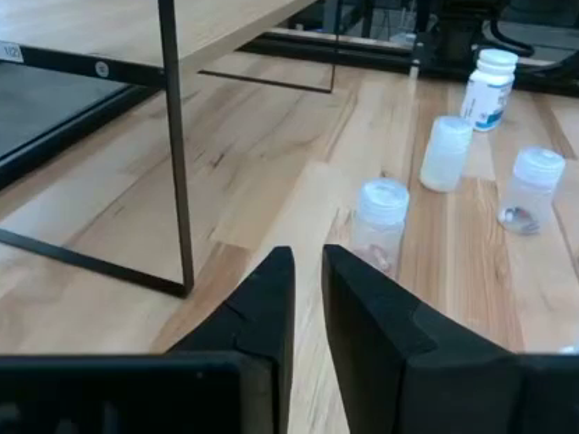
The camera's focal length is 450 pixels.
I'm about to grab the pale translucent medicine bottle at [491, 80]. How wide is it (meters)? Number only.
0.046

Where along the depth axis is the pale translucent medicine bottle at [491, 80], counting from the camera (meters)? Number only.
0.494

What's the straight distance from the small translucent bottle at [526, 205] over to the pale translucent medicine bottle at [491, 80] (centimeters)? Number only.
19.9

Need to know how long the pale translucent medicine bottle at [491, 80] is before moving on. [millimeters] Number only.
87

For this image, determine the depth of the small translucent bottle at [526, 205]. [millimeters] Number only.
353

